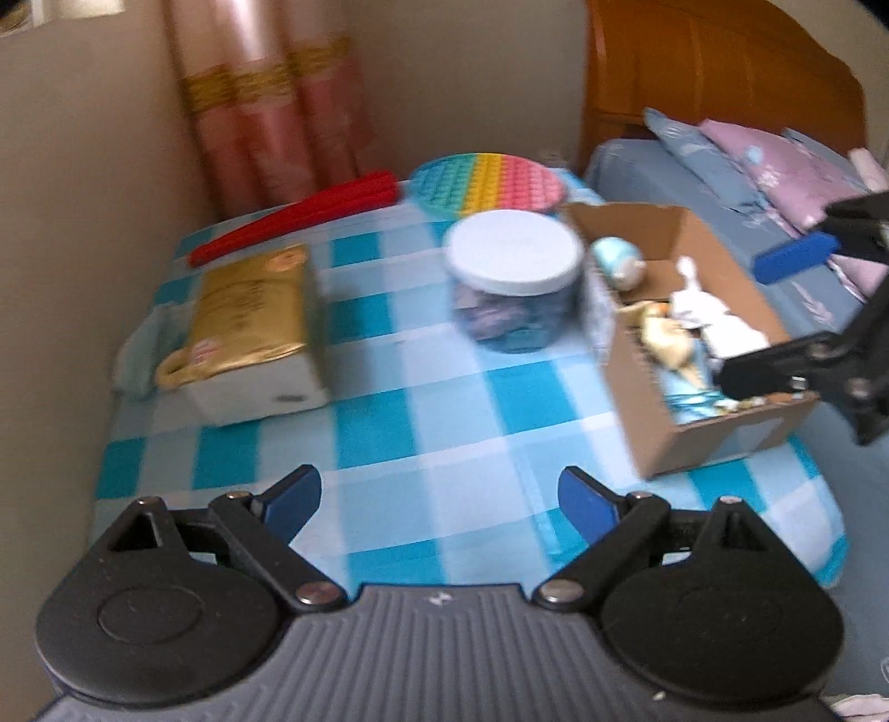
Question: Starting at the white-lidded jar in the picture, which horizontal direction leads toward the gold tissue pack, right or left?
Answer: left

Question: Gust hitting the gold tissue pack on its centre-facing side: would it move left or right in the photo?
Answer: left

